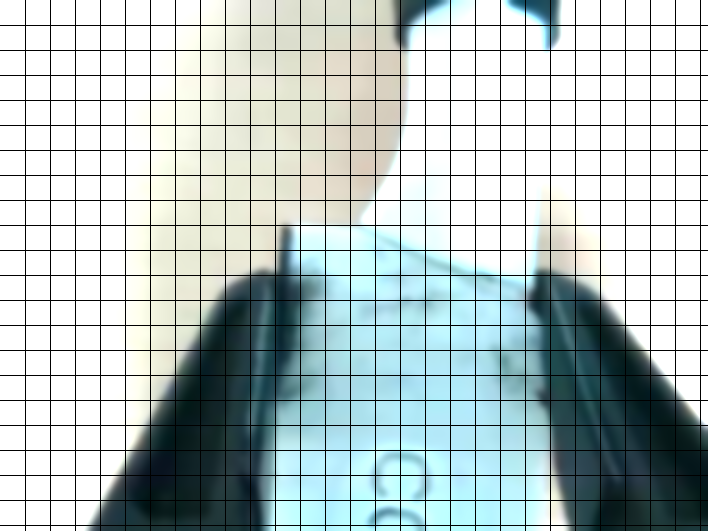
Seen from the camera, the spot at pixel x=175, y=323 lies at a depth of 16.4 centimetres.
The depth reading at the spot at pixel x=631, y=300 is 16.1 centimetres.
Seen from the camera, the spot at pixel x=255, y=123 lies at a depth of 17.8 centimetres.
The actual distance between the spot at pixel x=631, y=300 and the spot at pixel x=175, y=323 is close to 10.1 centimetres.
